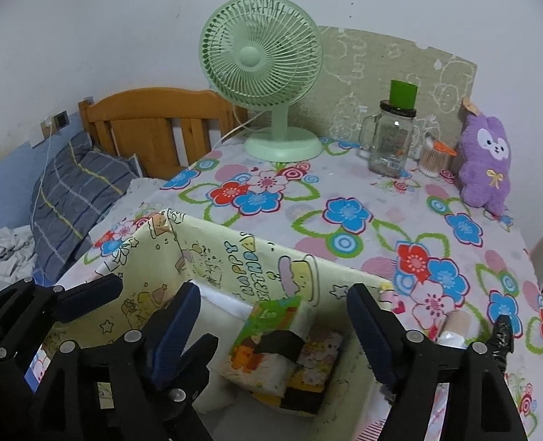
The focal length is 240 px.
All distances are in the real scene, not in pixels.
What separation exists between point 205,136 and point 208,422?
0.726 m

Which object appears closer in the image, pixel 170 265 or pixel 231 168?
pixel 170 265

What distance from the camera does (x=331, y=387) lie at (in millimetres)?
139

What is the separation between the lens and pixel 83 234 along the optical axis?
638mm

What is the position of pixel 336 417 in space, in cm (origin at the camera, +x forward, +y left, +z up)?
(10.1, -3.6, -11.1)

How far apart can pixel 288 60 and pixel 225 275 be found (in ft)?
1.048

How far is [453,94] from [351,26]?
0.896 ft

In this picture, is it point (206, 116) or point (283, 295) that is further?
point (206, 116)

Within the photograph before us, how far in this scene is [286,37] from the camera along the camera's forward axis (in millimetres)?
289

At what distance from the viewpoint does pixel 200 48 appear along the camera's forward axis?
34.5cm

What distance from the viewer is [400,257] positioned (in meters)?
0.282

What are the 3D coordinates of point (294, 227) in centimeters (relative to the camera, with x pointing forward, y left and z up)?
(33.0, -3.1, -0.9)

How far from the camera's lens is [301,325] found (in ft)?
0.507

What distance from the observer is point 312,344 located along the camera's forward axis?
0.175m

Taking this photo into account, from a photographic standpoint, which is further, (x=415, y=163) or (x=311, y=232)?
(x=415, y=163)

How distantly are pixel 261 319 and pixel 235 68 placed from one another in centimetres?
36.5

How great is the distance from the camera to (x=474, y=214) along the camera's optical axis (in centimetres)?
35.0

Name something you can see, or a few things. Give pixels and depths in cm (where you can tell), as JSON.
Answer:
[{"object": "green desk fan", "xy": [263, 83], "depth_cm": 34.8}, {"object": "yellow cartoon-print box", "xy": [235, 253], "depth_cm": 18.2}, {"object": "glass jar", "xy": [392, 142]}, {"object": "green tissue pack", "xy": [271, 344], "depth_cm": 14.3}, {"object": "purple plush", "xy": [487, 162]}]
